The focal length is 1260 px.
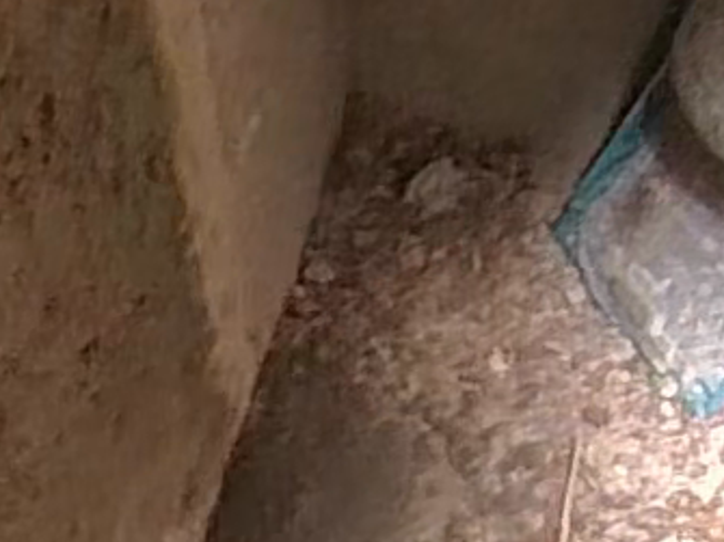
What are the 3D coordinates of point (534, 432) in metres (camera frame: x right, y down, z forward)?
(0.231, 0.216, 1.660)

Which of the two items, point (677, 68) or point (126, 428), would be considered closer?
point (126, 428)

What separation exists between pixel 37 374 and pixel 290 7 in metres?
0.93

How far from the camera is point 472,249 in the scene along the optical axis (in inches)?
73.22

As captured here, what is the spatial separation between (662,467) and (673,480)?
0.02 metres

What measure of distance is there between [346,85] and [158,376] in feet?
2.52

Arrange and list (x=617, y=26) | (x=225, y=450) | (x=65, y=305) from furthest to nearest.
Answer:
(x=617, y=26)
(x=225, y=450)
(x=65, y=305)

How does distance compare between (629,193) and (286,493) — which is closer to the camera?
(286,493)

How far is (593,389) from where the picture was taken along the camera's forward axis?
170.9 centimetres

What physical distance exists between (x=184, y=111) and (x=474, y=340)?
0.70 metres

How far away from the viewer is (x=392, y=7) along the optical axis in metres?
1.84

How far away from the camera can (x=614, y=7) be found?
1.74 m

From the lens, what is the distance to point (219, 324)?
1.38 m

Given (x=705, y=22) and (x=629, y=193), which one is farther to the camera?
(x=629, y=193)

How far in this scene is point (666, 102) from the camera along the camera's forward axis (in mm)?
1700

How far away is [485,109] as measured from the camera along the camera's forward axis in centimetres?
187.4

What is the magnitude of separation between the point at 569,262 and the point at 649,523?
433mm

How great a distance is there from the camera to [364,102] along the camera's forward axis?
6.113 ft

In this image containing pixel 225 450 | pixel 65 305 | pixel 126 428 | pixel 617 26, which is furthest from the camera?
pixel 617 26

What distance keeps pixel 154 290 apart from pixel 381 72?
80.3cm

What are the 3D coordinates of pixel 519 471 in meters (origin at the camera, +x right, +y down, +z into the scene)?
(0.204, 0.260, 1.610)

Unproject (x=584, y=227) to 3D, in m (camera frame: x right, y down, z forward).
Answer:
(0.327, -0.063, 1.829)

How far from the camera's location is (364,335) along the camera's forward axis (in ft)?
5.78
